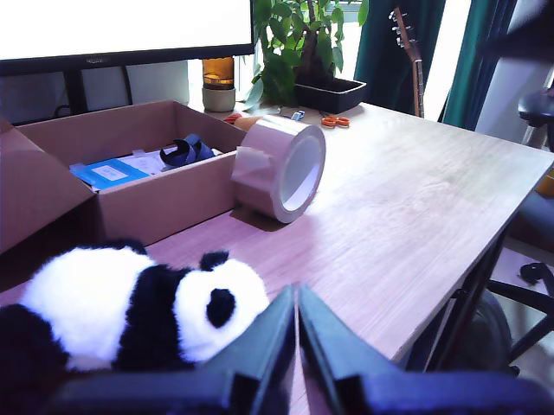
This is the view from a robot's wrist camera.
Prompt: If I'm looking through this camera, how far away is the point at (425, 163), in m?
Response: 0.600 m

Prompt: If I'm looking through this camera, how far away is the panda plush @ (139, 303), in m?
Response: 0.213 m

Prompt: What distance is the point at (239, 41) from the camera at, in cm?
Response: 66.9 cm

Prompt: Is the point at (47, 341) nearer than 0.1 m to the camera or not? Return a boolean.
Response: false

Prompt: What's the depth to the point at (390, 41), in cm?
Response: 112.0 cm

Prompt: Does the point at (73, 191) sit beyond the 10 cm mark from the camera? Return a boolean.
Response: true

